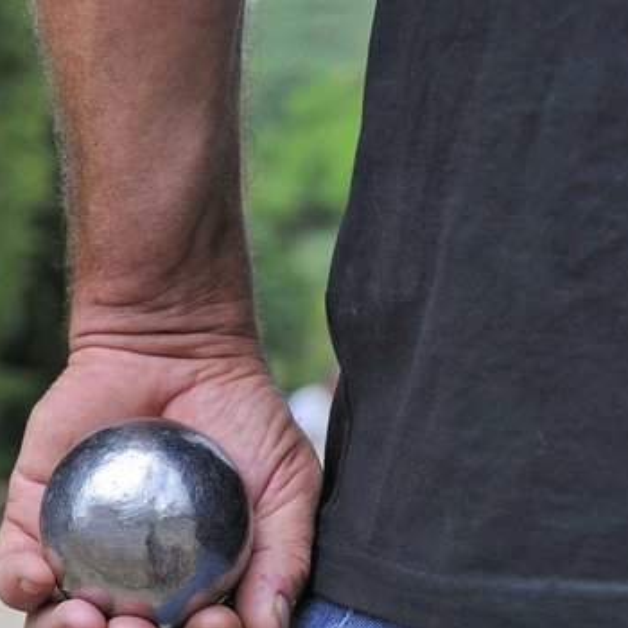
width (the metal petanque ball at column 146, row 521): 7.4 centimeters
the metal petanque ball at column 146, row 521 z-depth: 105.5 centimeters
